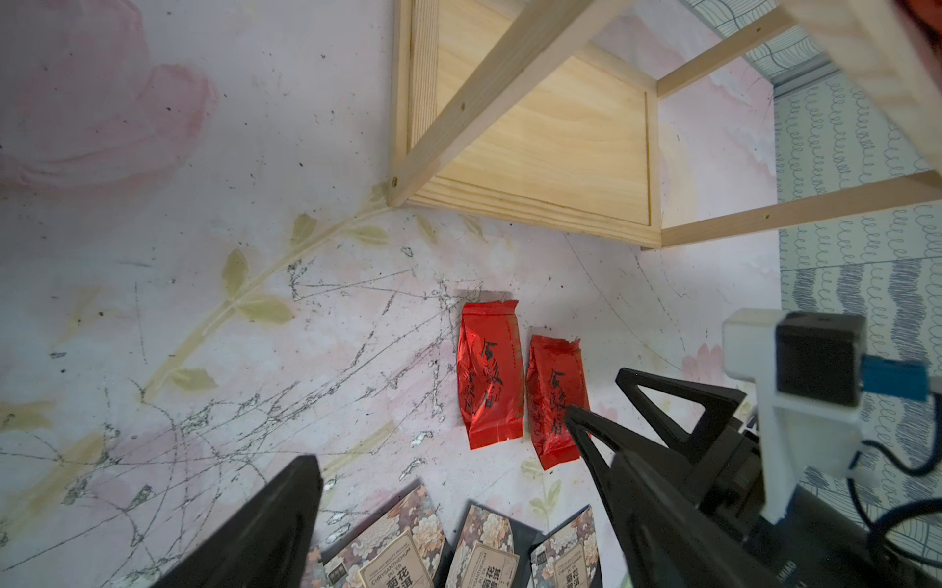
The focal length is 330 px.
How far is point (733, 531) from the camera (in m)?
0.15
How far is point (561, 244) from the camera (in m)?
0.32
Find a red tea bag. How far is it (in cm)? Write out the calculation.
Position in the image: (488, 341)
Endpoints: (457, 376), (523, 372)
Size in pixels = sqrt((523 - 457)^2 + (376 - 372)^2) = 66 px
True size: about 5.3 cm
Depth = focal length * true size / size in pixels = 330 * 5.3 / 66 = 26.5 cm
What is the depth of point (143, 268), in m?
0.17
